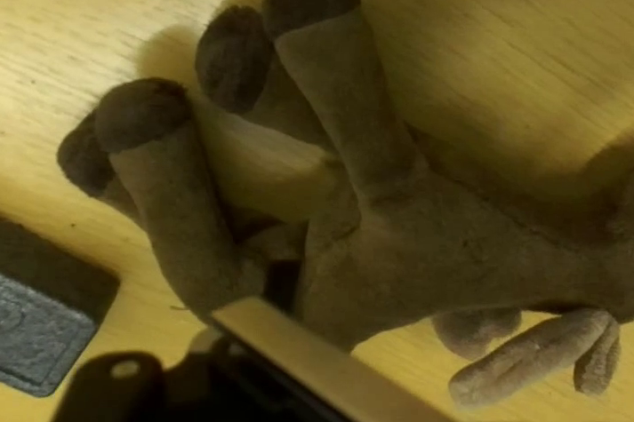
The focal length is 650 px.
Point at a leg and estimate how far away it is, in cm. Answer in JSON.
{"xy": [316, 24], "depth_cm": 18.4}
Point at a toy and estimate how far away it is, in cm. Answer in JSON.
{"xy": [422, 246], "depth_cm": 19.9}
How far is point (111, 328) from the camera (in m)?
0.283
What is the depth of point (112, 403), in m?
0.093
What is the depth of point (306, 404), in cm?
9.0
